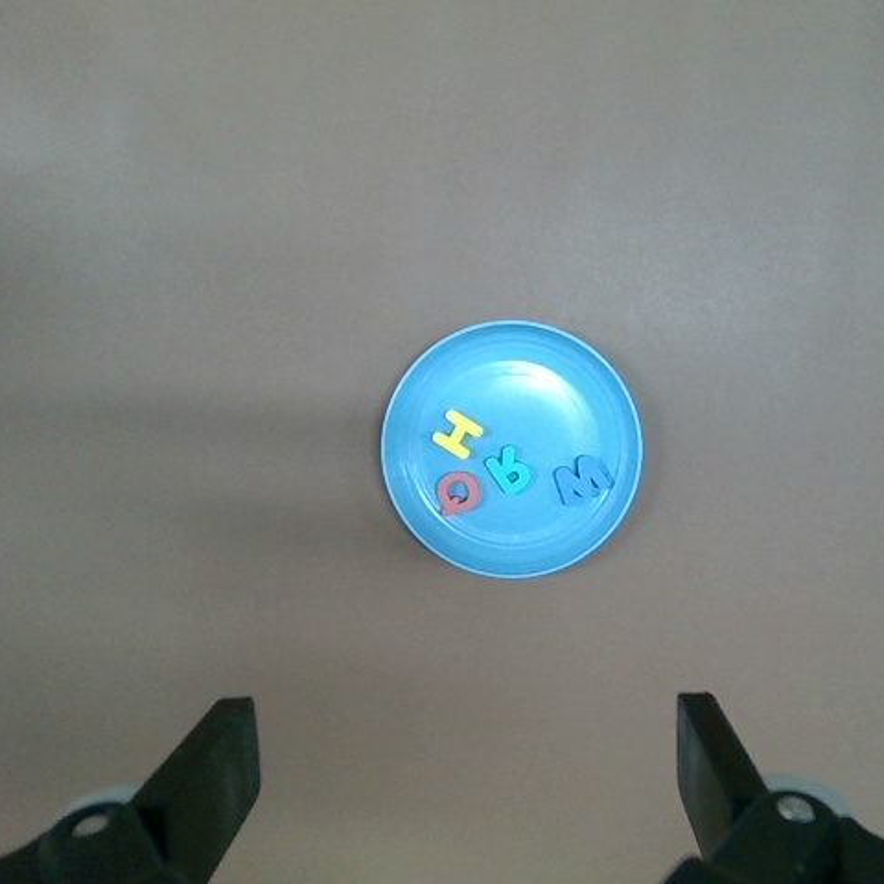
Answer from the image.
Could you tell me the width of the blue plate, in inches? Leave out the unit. 8
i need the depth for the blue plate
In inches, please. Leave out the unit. 22
